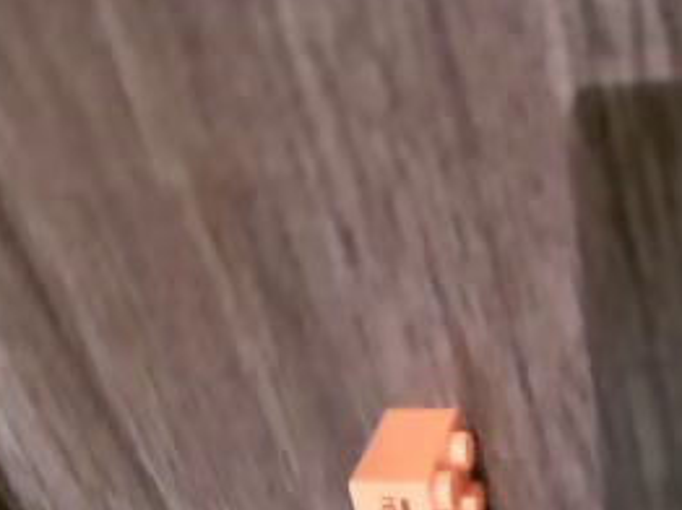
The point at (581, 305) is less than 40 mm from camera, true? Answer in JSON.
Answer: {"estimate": false}
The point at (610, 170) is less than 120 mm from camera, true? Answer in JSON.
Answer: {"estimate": true}
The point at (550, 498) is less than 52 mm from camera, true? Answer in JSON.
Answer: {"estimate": false}
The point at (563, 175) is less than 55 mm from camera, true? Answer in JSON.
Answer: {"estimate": false}
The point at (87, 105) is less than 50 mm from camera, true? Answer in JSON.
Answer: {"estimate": false}
